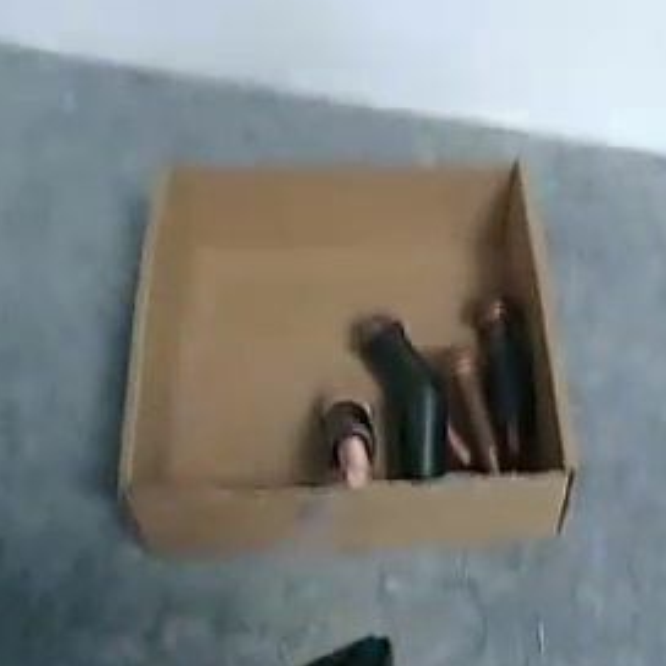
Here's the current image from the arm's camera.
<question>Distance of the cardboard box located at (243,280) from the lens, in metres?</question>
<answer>Approx. 0.464 m.</answer>
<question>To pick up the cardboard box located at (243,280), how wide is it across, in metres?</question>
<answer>Approx. 0.151 m.</answer>
